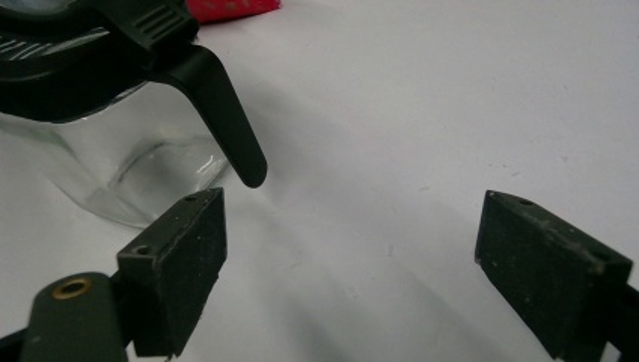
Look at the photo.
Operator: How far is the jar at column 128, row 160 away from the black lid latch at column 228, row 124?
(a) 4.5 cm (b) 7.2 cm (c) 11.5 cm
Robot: c
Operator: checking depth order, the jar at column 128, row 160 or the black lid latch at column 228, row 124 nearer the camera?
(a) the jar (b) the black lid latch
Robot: b
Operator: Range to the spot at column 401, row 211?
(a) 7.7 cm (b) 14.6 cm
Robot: b
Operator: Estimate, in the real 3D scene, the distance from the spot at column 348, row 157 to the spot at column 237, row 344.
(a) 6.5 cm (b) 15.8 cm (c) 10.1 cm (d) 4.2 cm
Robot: c
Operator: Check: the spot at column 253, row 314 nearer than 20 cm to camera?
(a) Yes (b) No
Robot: a
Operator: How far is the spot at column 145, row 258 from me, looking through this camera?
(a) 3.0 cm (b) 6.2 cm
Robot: b
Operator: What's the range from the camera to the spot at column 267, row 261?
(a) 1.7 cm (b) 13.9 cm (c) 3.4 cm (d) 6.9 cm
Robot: b
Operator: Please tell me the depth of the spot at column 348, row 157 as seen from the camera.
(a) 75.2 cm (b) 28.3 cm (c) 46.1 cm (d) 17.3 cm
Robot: d
